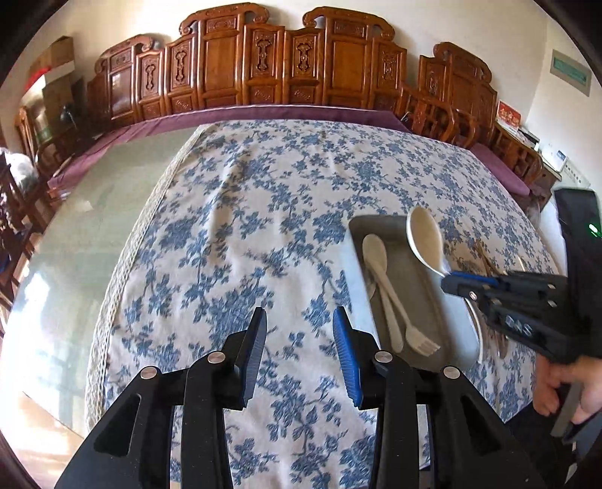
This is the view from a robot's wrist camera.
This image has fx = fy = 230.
Is the cream spoon at <380, 263> in front of the cream fork at <412, 333>, as seen from the camera? Return JSON.
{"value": false}
Out of the grey metal tray at <433, 293> and the spot at pixel <160, 164>, which is closer in? Return JSON.
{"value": "grey metal tray at <433, 293>"}
which of the spot at pixel <313, 89> and the spot at pixel <318, 416> does the camera see from farther away
Return JSON.
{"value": "spot at pixel <313, 89>"}
Is the spot at pixel <371, 187> in front of the spot at pixel <215, 116>, as seen from the camera? Return JSON.
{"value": true}
What's the distance from my viewpoint to the spot at pixel <283, 86>, in cm? Return JSON.
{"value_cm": 100.9}
How distant is the cream fork at <412, 333> from the spot at pixel <160, 164>, in cm? Return JSON.
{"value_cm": 59.1}
How much is the distance from the grey metal tray at <433, 293> to the cream spoon at <380, 263>, in cm? Return JSON.
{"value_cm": 8.8}
